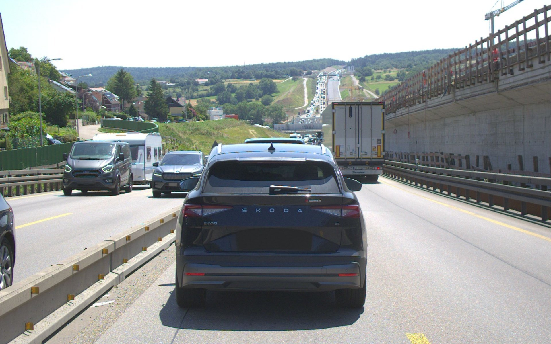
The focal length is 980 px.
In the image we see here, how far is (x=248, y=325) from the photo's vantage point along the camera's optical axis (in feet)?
28.6

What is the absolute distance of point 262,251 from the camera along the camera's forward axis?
845 centimetres

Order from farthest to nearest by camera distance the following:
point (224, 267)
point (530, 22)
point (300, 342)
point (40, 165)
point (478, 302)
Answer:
point (40, 165) → point (530, 22) → point (478, 302) → point (224, 267) → point (300, 342)

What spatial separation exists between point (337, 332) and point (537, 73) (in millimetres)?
26999

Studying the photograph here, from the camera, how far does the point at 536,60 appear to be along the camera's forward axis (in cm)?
3293

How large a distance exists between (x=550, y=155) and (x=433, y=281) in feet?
84.8

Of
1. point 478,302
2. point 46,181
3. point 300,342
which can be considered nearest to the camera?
point 300,342

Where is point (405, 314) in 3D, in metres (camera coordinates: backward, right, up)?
(-9.35, 1.25, -1.38)

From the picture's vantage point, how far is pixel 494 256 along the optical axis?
14.5m

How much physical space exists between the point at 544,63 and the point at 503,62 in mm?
5700

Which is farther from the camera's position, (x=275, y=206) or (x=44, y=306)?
(x=275, y=206)

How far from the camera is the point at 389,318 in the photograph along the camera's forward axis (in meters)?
9.02

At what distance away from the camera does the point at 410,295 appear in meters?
10.6

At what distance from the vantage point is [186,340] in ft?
26.5

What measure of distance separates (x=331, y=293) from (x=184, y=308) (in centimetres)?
145

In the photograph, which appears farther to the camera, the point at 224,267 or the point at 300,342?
the point at 224,267

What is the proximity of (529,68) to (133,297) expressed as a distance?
86.2ft

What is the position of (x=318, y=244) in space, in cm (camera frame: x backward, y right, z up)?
(-845, 39, -65)

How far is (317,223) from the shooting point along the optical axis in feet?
27.7

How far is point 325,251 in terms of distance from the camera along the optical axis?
8.49m

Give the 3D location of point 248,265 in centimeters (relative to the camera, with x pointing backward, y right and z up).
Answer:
(-835, -21, -82)

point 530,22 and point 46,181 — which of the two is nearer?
point 530,22

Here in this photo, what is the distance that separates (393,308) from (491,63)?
105ft
